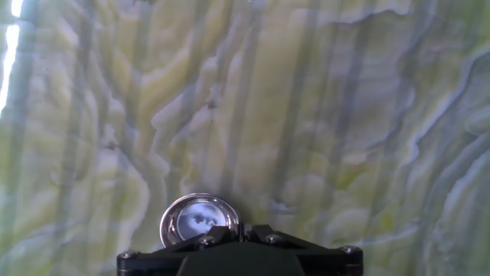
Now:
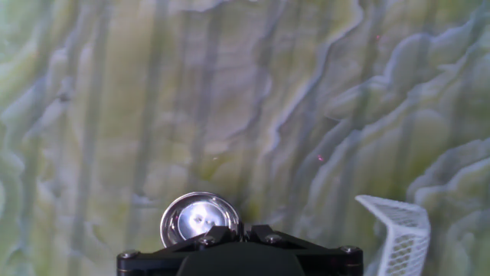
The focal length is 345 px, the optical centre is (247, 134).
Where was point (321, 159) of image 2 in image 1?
[458, 173]
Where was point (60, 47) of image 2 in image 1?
[211, 55]
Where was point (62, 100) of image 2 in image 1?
[210, 106]
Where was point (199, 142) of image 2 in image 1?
[338, 151]
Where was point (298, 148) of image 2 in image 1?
[436, 161]
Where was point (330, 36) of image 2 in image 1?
[474, 51]
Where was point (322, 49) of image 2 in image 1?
[466, 63]
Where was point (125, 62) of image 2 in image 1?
[272, 71]
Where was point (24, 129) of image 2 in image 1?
[172, 133]
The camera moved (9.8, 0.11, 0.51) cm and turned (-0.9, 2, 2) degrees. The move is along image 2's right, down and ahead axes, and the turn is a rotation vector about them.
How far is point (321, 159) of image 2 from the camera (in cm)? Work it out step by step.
Match in image 1: (458, 173)
Lens distortion: small
With the camera's turn undone = (458, 173) rotated by (0.9, -2, -2) degrees = (443, 160)
Shift in x = 443 − 321 = 122 px
Pixels from centre = 443 − 247 = 196 px
Depth = (focal length × move right − pixels from centre × move ahead) ÷ shift = (345 × 9.8 − 196 × 0.51) ÷ 122 = (3381 − 99.96) ÷ 122 = 3281.04 ÷ 122 = 26.9 cm
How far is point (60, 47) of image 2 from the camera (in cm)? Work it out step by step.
Match in image 1: (211, 55)
Lens distortion: small
With the camera's turn undone = (211, 55) rotated by (0.9, -2, -2) degrees = (196, 50)
Shift in x = 196 − 60 = 136 px
Pixels from centre = 196 − 247 = -51 px
Depth = (focal length × move right − pixels from centre × move ahead) ÷ shift = (345 × 9.8 − (-51) × 0.51) ÷ 136 = (3381 − (-26.01)) ÷ 136 = 3407.01 ÷ 136 = 25.1 cm
